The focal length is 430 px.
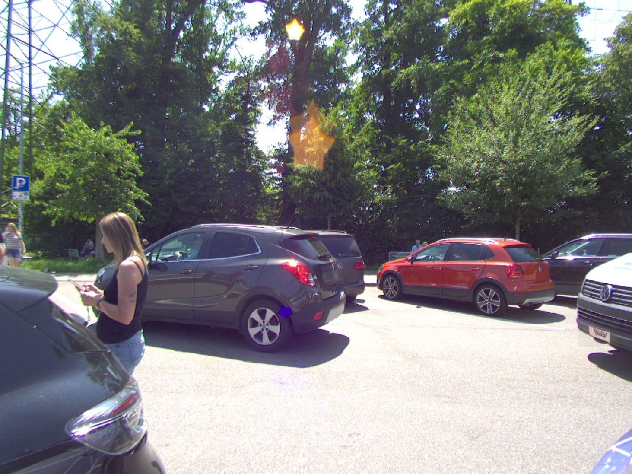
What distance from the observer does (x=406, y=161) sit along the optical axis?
83.6 ft

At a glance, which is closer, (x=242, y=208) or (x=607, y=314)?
(x=607, y=314)

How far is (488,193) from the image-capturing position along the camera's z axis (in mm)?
18348

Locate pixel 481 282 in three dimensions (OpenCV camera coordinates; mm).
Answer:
(3301, 886, 8941)

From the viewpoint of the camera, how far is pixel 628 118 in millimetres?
22155

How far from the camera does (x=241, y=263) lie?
573cm

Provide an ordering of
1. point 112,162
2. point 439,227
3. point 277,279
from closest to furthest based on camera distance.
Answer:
1. point 277,279
2. point 112,162
3. point 439,227

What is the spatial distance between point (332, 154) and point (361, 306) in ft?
34.2

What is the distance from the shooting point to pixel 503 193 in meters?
18.8

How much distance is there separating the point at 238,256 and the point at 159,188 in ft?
72.0

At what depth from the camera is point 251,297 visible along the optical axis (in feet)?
19.0

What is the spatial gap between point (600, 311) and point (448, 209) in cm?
1930

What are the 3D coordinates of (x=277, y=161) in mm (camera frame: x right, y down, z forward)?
(-2589, -4821, 28346)

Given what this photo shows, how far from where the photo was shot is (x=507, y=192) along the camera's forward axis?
59.8ft

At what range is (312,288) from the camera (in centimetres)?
554

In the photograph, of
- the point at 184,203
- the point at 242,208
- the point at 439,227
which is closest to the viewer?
the point at 439,227

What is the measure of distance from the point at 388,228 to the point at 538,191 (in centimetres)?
1016

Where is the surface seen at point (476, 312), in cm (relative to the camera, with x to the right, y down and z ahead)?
(312, 142, 872)

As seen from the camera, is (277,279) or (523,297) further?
(523,297)

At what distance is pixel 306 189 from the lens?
1796 centimetres

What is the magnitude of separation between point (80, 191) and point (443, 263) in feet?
45.8

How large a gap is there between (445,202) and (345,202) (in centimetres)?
518
